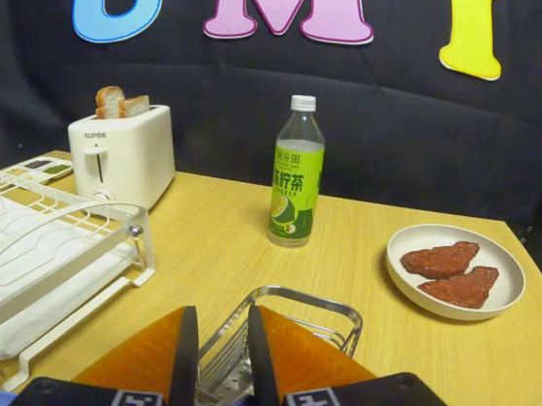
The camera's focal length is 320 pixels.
The true width of the green-labelled bottle is 5.5 centimeters.
The scene depth at the wooden table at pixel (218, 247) is 40.0 centimeters.
Between the white toaster and the green-labelled bottle, the object deeper in the scene is the white toaster.
A straight line from the white toaster at pixel (122, 155) to the green-labelled bottle at pixel (297, 174) would be 22.9 centimeters long.
